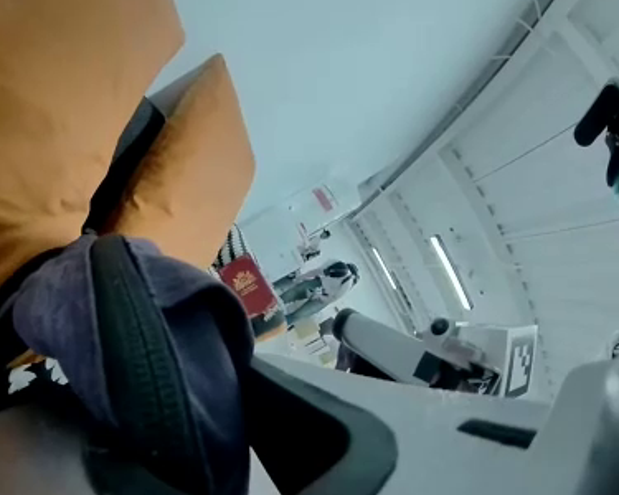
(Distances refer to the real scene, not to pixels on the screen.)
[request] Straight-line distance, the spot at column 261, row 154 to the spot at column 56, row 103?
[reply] 88.6 centimetres
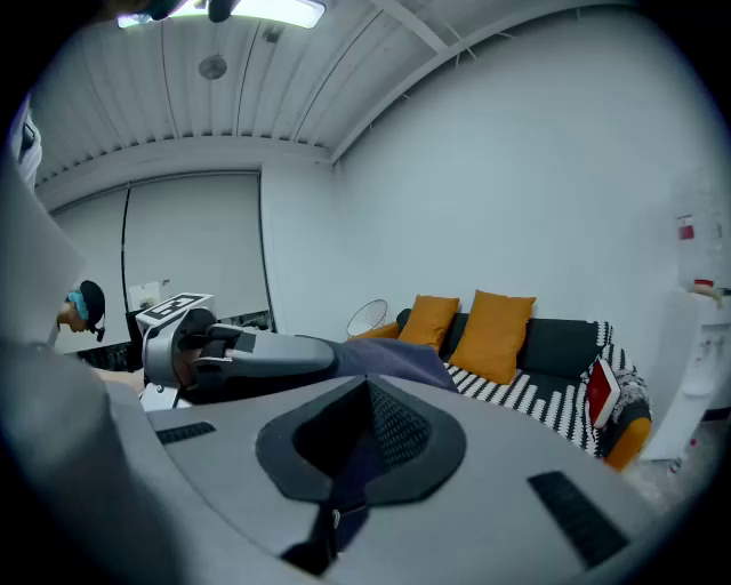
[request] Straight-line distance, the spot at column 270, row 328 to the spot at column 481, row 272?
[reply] 229.0 centimetres
